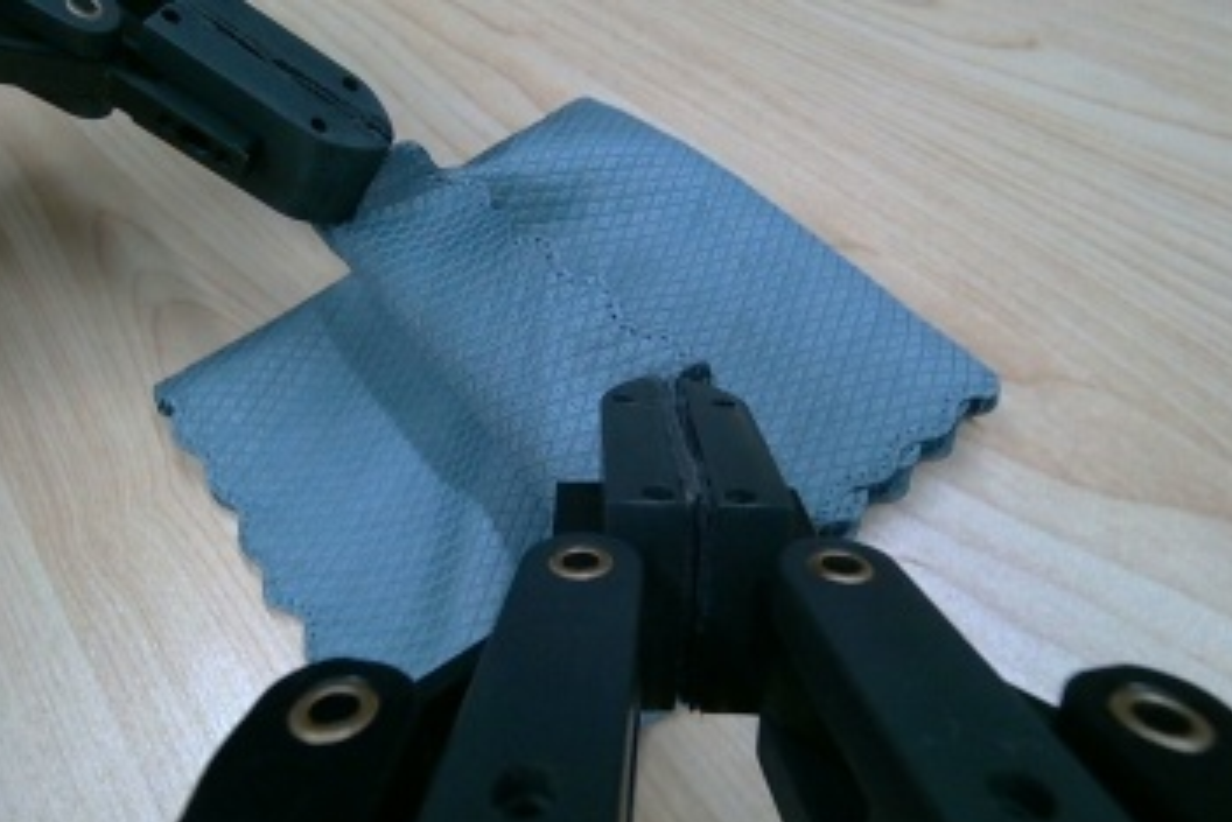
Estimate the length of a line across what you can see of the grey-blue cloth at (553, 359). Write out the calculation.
Physical size ≈ 13.0 cm
Edges: (210, 478), (842, 260)
Apparent size = sqrt((842 - 210)^2 + (478 - 260)^2) = 669 px
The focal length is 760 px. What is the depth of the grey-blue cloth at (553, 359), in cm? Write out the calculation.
Distance from the camera = focal length * physical size / apparent size = 760 * 13.0 / 669 = 14.8 cm
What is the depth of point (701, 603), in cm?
7.6
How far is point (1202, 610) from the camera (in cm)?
12.4
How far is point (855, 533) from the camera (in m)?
0.127
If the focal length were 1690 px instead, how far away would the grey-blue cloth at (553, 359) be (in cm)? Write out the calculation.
Distance from the camera = focal length * physical size / apparent size = 1690 * 13.0 / 669 = 32.8 cm
